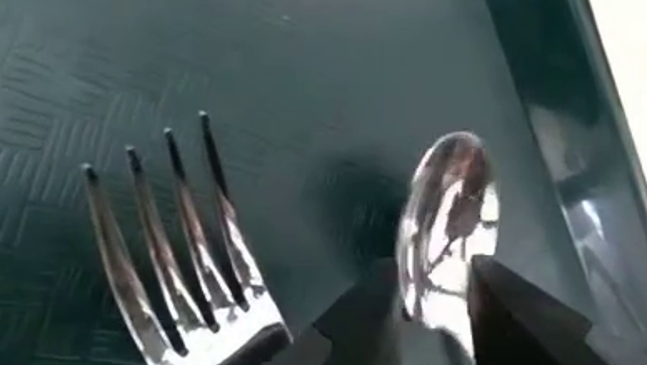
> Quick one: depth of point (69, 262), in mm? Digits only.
97
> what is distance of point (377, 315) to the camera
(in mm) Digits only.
77
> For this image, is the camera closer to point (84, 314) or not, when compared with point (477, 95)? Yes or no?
Yes.
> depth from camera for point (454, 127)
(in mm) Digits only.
146
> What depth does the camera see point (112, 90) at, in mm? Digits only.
102
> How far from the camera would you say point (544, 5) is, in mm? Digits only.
148
